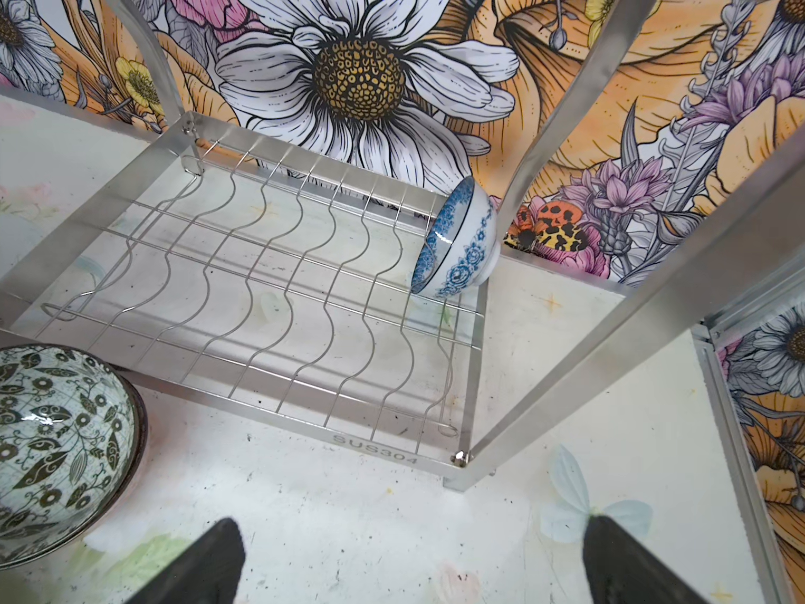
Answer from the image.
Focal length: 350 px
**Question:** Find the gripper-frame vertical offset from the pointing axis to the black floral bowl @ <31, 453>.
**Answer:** Go 9.1 cm down.

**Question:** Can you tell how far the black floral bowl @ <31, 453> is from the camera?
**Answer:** I'd estimate 24.5 cm.

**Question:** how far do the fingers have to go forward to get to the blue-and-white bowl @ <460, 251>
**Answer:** Around 23.7 cm to go.

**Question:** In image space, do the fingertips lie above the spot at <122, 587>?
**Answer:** Yes.

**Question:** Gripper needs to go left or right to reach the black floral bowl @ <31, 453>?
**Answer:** Going by the photo, left.

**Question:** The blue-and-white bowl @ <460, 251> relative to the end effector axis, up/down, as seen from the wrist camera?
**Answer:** Should be 1.1 cm up.

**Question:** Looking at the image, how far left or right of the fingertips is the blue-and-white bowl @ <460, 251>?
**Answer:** My estimate is 4.3 cm right.

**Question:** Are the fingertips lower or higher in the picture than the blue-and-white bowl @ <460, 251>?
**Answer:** The fingertips are lower in the picture.

